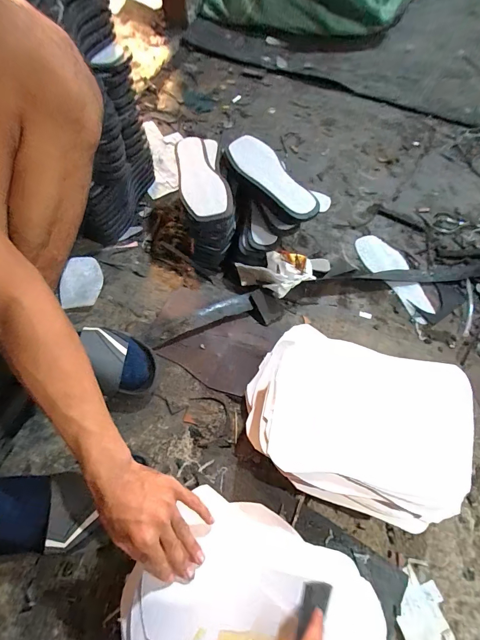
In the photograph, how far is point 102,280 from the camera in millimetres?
660

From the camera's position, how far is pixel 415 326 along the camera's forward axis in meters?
0.69

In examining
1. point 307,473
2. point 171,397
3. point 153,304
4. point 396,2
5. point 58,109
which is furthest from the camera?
point 396,2

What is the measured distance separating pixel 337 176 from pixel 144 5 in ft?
3.91

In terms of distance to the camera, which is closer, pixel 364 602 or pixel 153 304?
pixel 364 602

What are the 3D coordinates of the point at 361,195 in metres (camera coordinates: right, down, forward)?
(0.305, -0.313, 0.840)

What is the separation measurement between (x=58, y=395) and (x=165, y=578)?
0.822 ft

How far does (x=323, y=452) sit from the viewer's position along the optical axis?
0.45 metres

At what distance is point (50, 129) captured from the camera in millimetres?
311

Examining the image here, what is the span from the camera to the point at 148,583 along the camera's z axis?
39.9 cm

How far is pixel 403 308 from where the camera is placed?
70.6 cm

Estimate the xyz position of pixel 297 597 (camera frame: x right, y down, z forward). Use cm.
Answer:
(6.9, 33.0, 39.3)

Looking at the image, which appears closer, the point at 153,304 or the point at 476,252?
the point at 153,304

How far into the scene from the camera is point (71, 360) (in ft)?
1.21

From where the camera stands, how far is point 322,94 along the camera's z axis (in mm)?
1054

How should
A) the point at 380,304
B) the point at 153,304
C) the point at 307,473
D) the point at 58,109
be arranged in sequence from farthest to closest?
the point at 380,304 → the point at 153,304 → the point at 307,473 → the point at 58,109

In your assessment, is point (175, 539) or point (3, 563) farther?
point (3, 563)

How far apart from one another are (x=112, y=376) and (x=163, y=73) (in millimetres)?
1060

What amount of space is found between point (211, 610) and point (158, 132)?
3.561 feet

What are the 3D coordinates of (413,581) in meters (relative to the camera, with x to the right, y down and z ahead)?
(0.242, 0.365, 0.462)

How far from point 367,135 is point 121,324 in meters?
0.84

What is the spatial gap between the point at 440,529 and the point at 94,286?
705mm

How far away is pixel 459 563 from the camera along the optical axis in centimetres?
47.0
